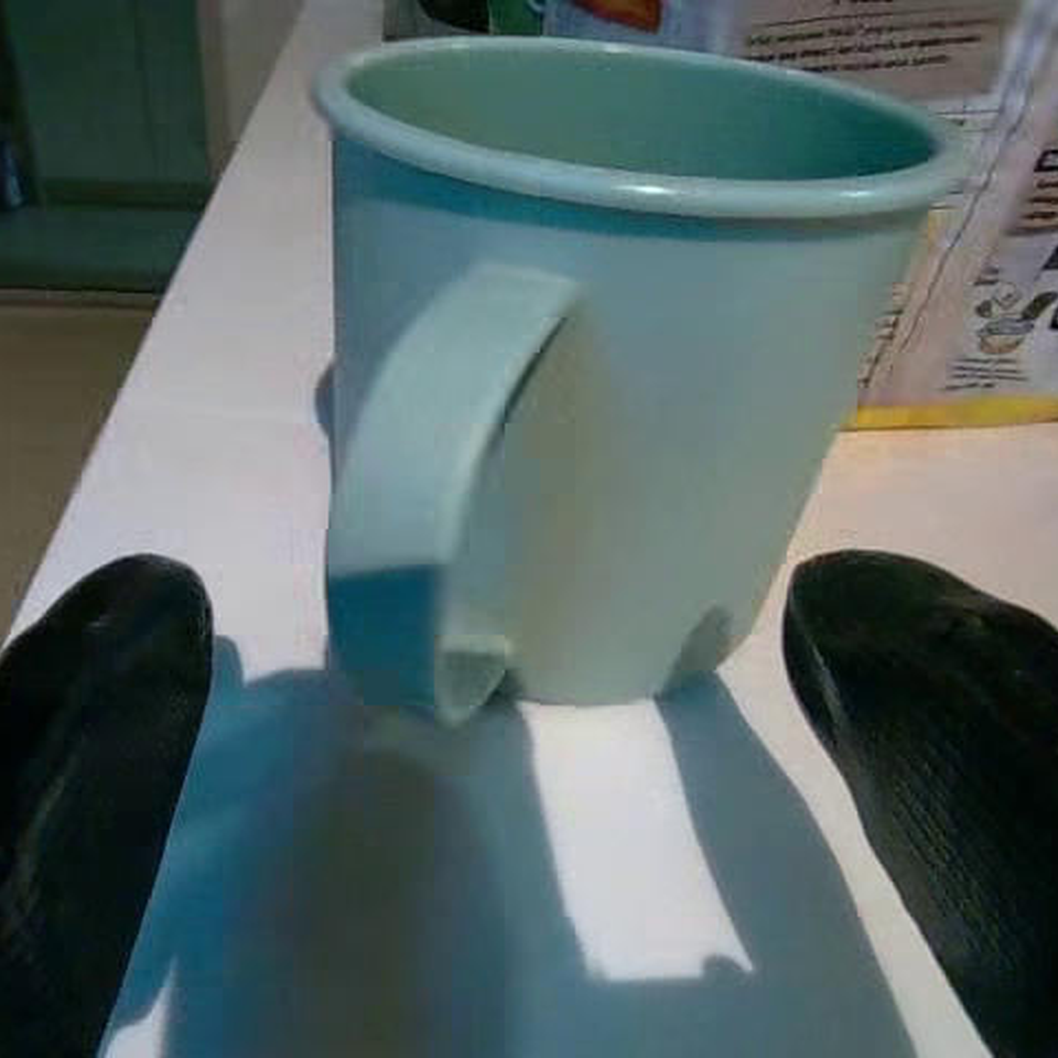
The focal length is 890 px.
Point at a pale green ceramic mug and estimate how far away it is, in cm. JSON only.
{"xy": [611, 353], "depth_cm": 9.7}
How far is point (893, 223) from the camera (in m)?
0.098
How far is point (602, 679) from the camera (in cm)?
12.8
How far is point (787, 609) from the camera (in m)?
0.098
